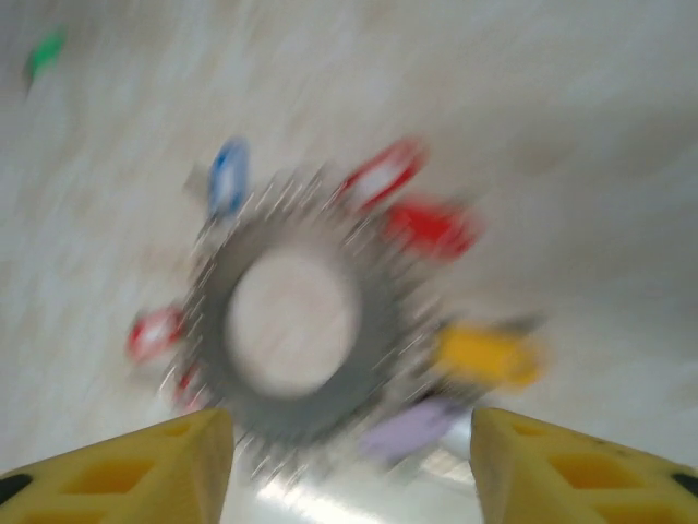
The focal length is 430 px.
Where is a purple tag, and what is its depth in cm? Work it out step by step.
Location: (428, 420)
Endpoints: (365, 454), (457, 407)
Size in pixels = √((457 − 365)² + (454 − 407)²) = 103 px
Real size ≈ 5.2 cm
Depth = focal length × real size / size in pixels = 430 × 5.2 / 103 = 21.7 cm
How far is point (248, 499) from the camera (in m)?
0.238
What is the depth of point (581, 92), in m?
0.204
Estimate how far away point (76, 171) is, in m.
0.359
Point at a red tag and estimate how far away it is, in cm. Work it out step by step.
Location: (437, 229)
Endpoints: (387, 219), (476, 238)
Size in pixels = √((476 − 387)² + (238 − 219)²) = 91 px
Real size ≈ 4.8 cm
Depth = focal length × real size / size in pixels = 430 × 4.8 / 91 = 22.7 cm
